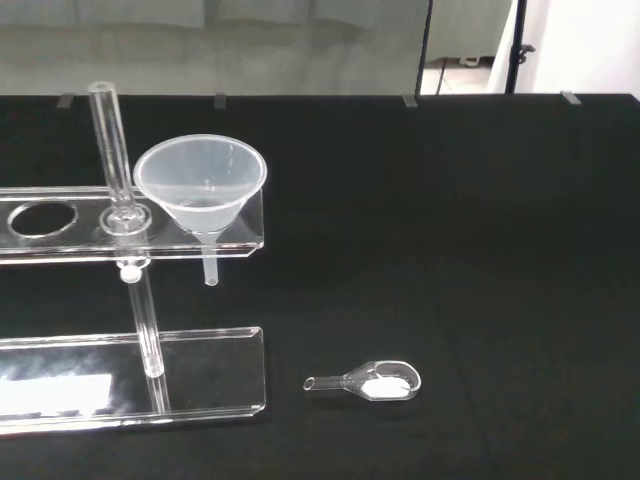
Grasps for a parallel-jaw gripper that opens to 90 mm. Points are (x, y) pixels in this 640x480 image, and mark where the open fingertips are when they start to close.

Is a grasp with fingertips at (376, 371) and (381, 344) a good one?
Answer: No

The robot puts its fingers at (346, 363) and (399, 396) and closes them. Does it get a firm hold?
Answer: No

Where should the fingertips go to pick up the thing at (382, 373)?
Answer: [[378, 357], [385, 397]]

